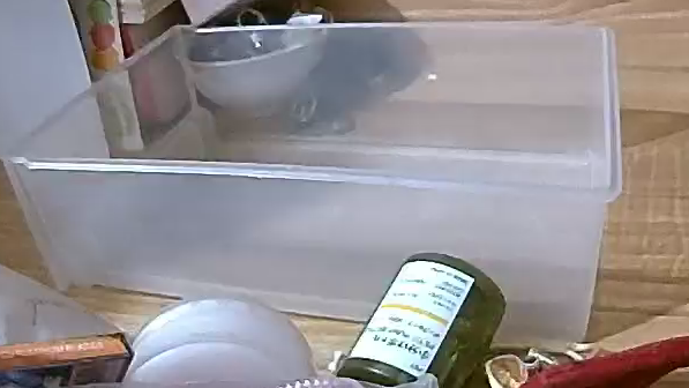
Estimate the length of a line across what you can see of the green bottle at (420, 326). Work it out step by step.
Actual size ≈ 4.1 cm
Edges: (376, 308), (488, 354)
Size in pixels = sqrt((488 - 376)^2 + (354 - 308)^2) = 121 px
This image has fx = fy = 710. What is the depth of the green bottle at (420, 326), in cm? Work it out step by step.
Depth = focal length * actual size / size in pixels = 710 * 4.1 / 121 = 24.1 cm
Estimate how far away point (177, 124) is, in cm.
41.5
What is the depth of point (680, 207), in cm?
33.8
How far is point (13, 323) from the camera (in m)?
0.189
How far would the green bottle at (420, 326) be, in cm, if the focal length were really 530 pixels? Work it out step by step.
Depth = focal length * actual size / size in pixels = 530 * 4.1 / 121 = 18.0 cm
